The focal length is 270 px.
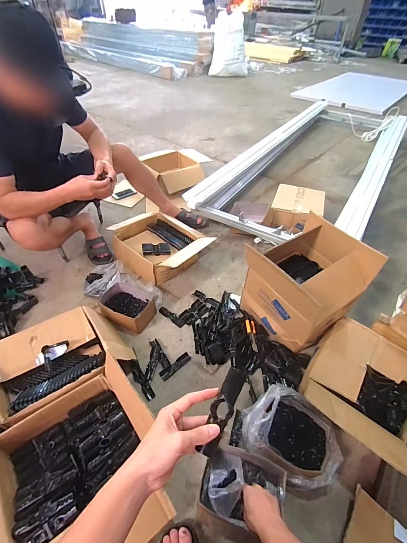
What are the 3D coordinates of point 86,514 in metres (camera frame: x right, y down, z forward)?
(-0.140, 0.291, 0.306)

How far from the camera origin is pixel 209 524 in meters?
0.66

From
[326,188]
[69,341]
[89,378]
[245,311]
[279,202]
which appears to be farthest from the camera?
[326,188]

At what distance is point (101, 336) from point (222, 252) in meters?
0.77

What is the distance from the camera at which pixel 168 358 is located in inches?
38.84

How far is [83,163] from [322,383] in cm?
131.4

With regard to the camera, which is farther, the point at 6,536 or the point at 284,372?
the point at 284,372

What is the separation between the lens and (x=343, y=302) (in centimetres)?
88.3

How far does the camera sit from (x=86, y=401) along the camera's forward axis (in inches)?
31.72

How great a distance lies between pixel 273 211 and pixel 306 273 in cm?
54.0

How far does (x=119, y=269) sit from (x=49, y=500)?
844mm

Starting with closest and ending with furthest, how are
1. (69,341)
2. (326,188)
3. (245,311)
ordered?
(69,341), (245,311), (326,188)

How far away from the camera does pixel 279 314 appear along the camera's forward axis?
93.9cm

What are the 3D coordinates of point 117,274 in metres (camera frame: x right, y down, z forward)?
(-0.376, 0.018, 1.183)

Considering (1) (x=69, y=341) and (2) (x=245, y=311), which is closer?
(1) (x=69, y=341)

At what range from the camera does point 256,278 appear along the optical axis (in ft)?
3.14

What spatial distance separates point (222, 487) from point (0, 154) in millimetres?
1253

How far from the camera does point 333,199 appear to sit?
1.78m

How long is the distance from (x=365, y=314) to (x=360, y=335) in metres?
0.23

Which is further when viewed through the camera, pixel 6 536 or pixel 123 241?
pixel 123 241

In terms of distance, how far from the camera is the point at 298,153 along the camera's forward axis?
2348mm

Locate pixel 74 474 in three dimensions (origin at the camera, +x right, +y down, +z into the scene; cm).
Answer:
(-32.3, 50.8, 64.5)

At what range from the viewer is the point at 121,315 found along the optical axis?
1037 mm
